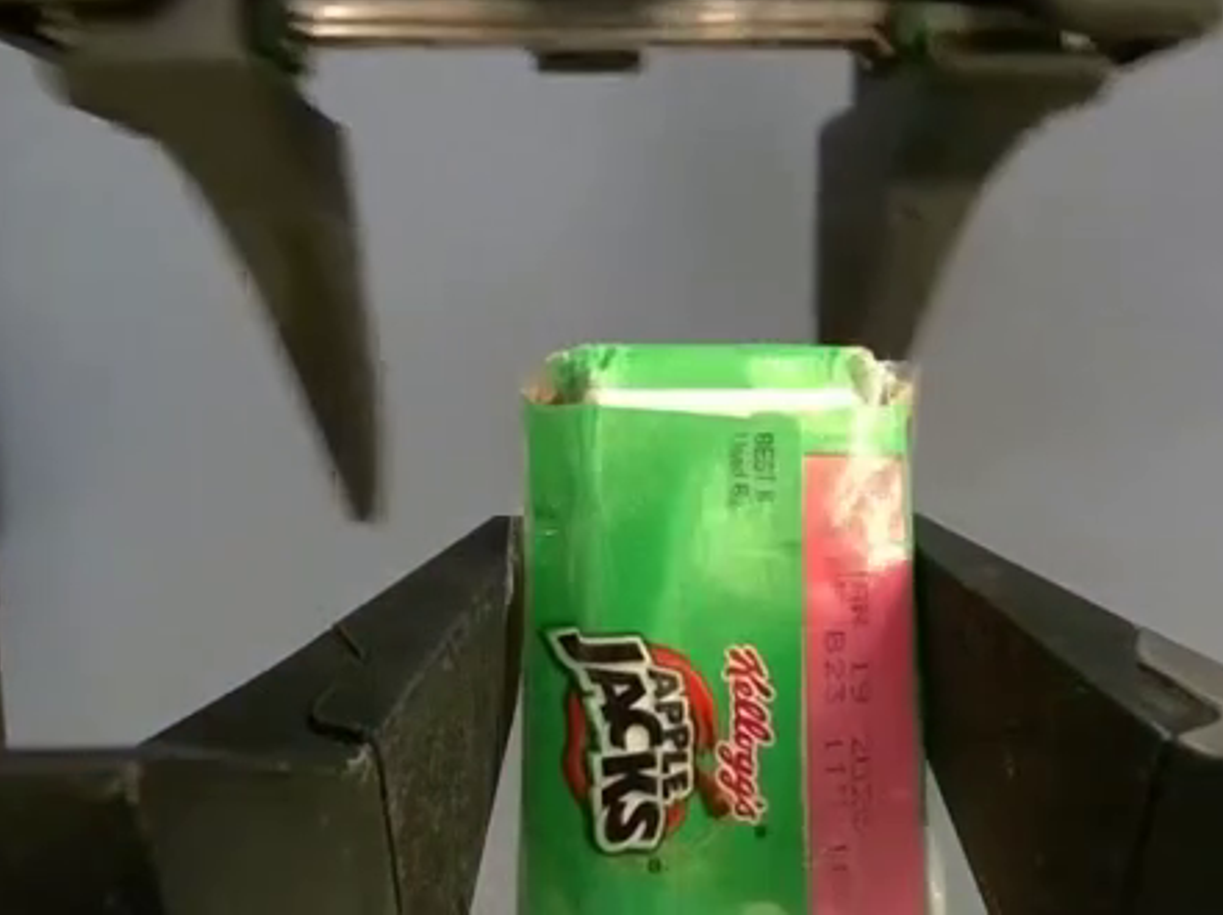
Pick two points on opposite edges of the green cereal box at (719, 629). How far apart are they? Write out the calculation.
Actual size ≈ 3.9 cm
Endpoints: (525, 629), (911, 629)
Size in the image = 911 − 525 = 386 px
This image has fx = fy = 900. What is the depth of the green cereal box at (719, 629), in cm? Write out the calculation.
Distance from the camera = focal length × actual size ÷ size in the image = 900 × 3.9 ÷ 386 = 9.1 cm
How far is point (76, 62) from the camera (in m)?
0.115
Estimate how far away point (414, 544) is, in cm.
29.7
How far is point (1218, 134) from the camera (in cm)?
32.0
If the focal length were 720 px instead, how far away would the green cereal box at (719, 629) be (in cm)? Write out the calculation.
Distance from the camera = focal length × actual size ÷ size in the image = 720 × 3.9 ÷ 386 = 7.3 cm
